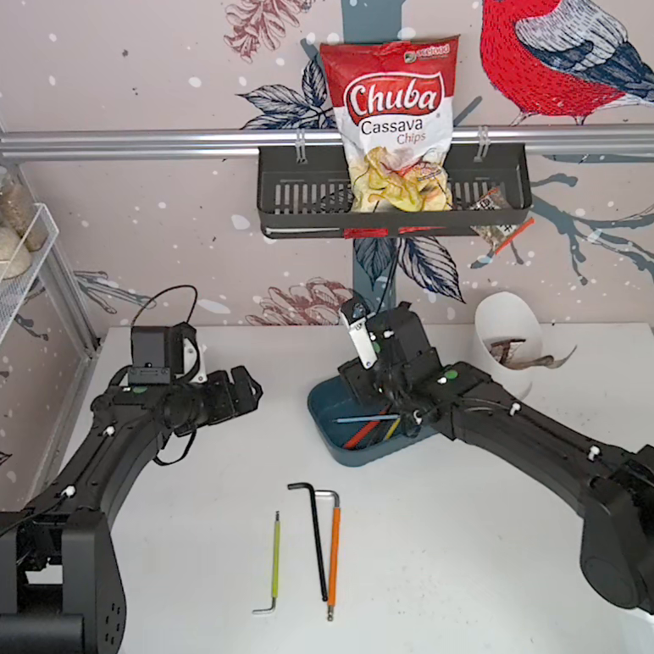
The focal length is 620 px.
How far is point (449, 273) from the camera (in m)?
1.202
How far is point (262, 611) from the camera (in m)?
0.880
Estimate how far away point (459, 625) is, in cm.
87.9
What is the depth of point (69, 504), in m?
0.505
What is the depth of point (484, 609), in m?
0.887
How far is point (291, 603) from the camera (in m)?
0.891
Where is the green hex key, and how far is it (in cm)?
(278, 529), 96.4 cm
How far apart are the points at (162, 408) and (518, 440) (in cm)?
37.7
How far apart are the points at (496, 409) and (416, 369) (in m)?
0.119
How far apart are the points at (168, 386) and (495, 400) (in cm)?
37.6
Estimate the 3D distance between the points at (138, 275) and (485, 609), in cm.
85.9
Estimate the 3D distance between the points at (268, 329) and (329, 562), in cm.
53.7
